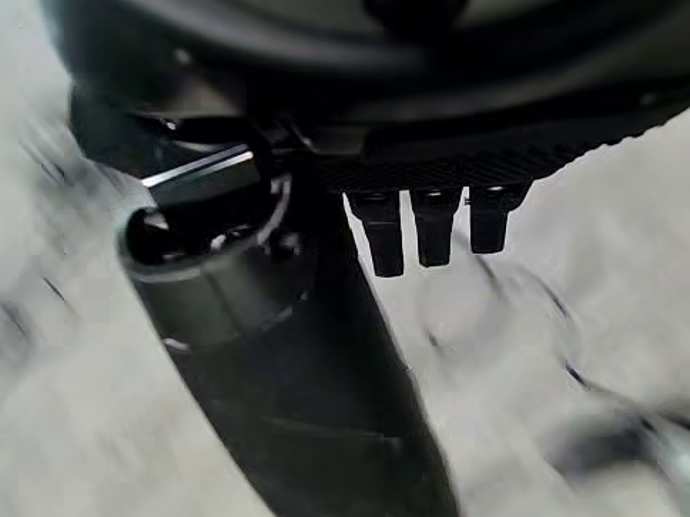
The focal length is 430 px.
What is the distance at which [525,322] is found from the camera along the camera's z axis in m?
0.583

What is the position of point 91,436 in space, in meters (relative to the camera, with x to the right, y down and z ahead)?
(-0.519, 0.369, 0.917)

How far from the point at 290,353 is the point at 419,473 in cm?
5.0

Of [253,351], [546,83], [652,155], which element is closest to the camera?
[546,83]

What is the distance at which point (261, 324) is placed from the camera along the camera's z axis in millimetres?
70

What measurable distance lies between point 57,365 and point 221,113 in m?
1.153

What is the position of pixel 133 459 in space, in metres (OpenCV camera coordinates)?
(-0.410, 0.392, 0.853)

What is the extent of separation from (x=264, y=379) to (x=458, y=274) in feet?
1.942

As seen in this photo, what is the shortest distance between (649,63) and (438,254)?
0.108 meters

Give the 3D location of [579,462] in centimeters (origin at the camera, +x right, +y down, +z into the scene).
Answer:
(30.0, 26.1, 51.4)

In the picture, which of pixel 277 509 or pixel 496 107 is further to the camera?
pixel 277 509

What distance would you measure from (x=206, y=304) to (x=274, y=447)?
0.034m

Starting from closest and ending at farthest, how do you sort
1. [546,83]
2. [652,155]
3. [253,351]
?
[546,83], [253,351], [652,155]

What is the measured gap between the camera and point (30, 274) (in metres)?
1.097

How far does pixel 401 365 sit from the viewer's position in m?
0.095

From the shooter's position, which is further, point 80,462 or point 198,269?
point 80,462

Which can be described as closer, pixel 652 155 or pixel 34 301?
pixel 652 155

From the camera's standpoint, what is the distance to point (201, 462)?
777mm

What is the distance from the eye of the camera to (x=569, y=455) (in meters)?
0.521

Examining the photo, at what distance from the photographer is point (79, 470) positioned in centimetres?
91.9

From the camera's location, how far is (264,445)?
3.22 inches

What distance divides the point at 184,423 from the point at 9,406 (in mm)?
550

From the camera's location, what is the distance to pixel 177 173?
6.6 centimetres
